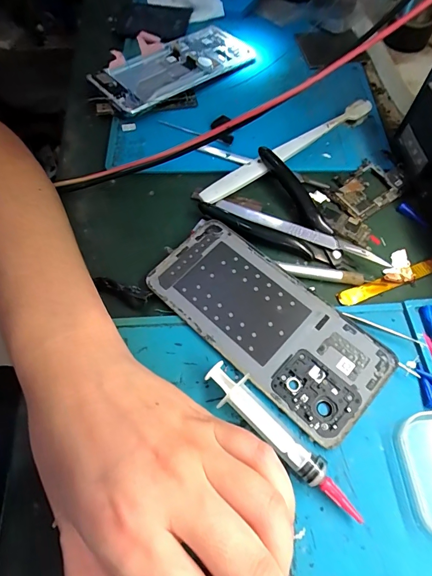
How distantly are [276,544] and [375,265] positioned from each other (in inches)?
7.37

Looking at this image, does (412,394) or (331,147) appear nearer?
(412,394)

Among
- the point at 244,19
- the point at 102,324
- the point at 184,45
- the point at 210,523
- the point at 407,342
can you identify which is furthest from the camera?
the point at 244,19

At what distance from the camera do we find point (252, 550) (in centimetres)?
13.6

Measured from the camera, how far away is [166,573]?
5.07 inches

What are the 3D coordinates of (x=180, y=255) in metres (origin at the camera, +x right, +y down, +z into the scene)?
(-0.025, -0.023, 0.252)

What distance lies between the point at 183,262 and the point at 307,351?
0.103m

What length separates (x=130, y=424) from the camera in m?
0.157

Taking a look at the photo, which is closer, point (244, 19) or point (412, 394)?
point (412, 394)

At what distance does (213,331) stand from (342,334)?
0.265ft

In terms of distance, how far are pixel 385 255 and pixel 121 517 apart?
235 mm

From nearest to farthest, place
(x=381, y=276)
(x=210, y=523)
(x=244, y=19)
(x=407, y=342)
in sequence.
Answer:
(x=210, y=523) → (x=407, y=342) → (x=381, y=276) → (x=244, y=19)

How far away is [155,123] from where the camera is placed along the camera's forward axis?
0.318m

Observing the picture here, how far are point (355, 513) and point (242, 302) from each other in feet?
0.424

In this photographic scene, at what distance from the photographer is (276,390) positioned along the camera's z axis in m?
0.212

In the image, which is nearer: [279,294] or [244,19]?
[279,294]

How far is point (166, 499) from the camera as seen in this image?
139 millimetres

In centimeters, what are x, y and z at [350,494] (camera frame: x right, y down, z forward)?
(7.1, 10.9, 19.0)

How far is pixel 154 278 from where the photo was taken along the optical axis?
247mm

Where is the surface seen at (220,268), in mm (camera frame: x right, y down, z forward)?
(3, -13, 247)

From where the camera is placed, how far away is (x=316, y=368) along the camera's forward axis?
0.218 m

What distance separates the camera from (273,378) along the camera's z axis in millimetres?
215

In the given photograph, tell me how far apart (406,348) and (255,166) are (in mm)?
172
